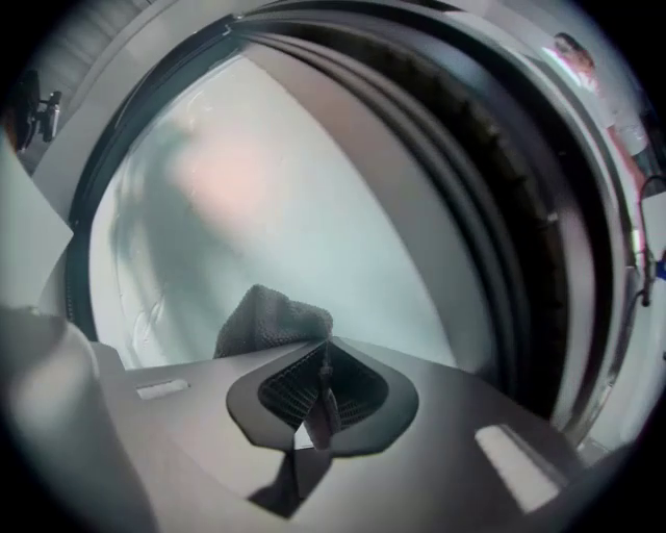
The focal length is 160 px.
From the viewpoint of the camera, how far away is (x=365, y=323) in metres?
0.096

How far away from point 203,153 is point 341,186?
16.5 centimetres

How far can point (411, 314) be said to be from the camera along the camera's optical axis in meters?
0.095

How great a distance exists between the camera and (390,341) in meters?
0.094

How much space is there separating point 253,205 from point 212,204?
1.85 inches

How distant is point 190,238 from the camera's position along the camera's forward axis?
11.4cm

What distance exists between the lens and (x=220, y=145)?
11.8 centimetres

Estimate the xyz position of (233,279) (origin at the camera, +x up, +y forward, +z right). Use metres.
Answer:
(-0.012, 0.106, -0.075)

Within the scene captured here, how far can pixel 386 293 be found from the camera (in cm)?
9.6

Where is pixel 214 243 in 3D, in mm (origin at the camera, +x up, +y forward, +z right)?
(17, 110, -97)

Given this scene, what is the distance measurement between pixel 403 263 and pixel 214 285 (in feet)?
0.464

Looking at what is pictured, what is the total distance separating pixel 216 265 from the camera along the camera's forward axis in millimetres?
108

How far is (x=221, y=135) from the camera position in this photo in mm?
120

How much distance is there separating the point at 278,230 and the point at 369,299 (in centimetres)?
7.6
